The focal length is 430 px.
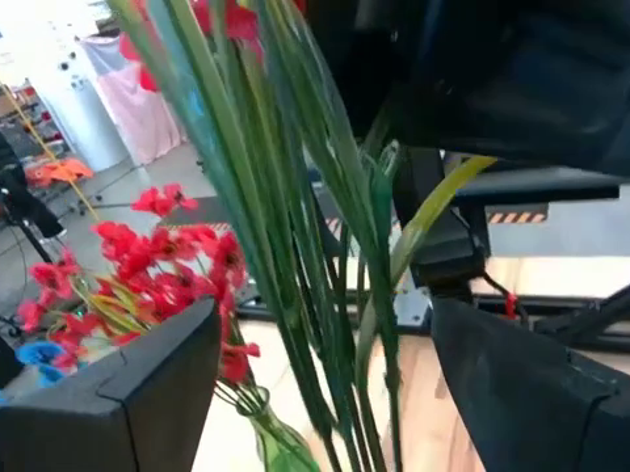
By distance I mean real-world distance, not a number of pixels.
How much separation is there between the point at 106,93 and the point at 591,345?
5.750 m

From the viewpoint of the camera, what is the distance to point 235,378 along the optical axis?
0.232m

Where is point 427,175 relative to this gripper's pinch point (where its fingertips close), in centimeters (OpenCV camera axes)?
(12.3, -9.0, 38.4)

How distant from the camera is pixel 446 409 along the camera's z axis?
486 mm

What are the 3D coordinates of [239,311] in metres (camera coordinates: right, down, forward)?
(-0.133, 0.132, 0.737)

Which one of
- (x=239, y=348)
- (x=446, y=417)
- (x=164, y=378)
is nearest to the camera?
(x=164, y=378)

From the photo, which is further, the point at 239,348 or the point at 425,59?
the point at 239,348

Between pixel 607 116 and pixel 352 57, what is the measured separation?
0.173 ft

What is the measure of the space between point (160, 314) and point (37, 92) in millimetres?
5769

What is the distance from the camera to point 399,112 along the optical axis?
102 millimetres

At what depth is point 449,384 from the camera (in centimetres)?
9.9

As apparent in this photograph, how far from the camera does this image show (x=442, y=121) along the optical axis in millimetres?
103

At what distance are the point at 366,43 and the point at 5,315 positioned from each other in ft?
10.961

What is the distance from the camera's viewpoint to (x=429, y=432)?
470 mm

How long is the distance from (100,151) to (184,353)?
5967 millimetres

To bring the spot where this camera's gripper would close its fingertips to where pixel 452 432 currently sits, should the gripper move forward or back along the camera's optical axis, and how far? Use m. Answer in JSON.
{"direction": "forward", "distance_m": 0.353}

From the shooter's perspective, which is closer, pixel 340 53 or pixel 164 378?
pixel 164 378

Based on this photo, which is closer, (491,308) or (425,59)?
(425,59)

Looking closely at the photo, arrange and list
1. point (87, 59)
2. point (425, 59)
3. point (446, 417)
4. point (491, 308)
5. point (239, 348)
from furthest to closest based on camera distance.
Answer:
1. point (87, 59)
2. point (491, 308)
3. point (446, 417)
4. point (239, 348)
5. point (425, 59)

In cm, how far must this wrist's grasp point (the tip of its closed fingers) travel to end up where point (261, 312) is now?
62.6

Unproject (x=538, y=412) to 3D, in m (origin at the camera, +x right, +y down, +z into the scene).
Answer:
(0.036, 0.029, 0.070)

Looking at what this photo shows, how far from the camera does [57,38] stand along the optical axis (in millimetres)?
4844

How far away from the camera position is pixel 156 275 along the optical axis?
257mm

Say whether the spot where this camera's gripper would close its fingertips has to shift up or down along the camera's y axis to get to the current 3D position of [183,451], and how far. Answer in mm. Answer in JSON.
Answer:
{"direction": "down", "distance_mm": 21}

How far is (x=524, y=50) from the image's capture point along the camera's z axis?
9.3 cm

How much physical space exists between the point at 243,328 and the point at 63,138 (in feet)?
17.545

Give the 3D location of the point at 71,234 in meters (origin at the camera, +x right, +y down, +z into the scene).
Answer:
(-2.291, -0.018, 3.858)
